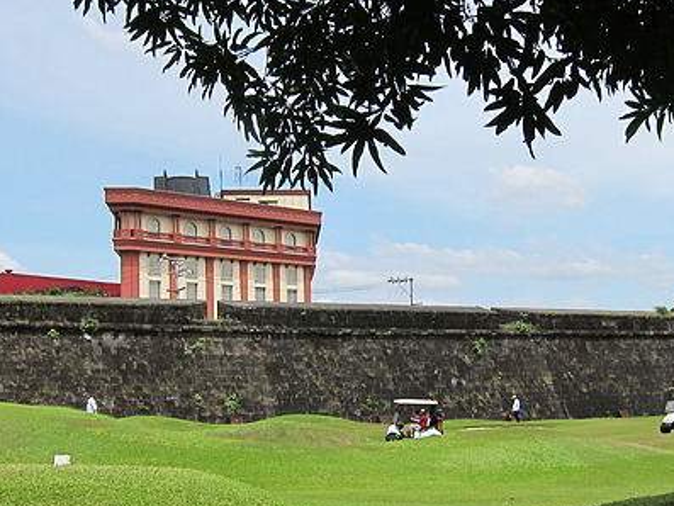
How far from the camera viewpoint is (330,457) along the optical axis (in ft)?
62.7

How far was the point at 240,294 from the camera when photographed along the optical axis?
6799 centimetres

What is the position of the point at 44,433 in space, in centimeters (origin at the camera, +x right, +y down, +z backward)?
(-589, 366, -1994)

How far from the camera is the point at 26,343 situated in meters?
27.8

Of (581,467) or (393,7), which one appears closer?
(393,7)

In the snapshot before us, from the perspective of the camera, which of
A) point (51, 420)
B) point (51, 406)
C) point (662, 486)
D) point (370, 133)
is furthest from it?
point (51, 406)

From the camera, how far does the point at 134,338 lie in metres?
29.0

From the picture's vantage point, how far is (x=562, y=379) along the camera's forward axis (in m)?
34.3

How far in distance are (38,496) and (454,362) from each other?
21040mm

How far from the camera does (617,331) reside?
3613 centimetres

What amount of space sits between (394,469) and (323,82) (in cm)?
1450

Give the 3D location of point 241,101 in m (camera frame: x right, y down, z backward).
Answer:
(-0.47, -0.75, -4.93)

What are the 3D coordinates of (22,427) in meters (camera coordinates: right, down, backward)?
(-6.42, 3.57, -20.22)

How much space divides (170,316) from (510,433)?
12172 mm

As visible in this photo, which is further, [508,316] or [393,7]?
[508,316]

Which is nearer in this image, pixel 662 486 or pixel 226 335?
pixel 662 486

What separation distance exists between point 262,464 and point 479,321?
656 inches

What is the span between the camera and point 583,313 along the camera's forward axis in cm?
3596

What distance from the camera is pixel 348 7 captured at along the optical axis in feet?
15.8

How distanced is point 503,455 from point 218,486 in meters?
6.46

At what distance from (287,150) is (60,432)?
54.7ft

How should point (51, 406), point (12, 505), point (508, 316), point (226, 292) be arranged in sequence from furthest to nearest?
point (226, 292)
point (508, 316)
point (51, 406)
point (12, 505)

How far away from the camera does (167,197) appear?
62220 mm
